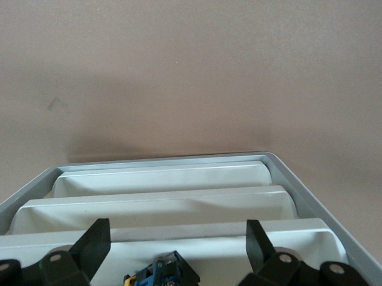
How far apart are the jaw tips and the drawer at 179,244 (cm)? Answer: 1.0 centimeters in a straight line.
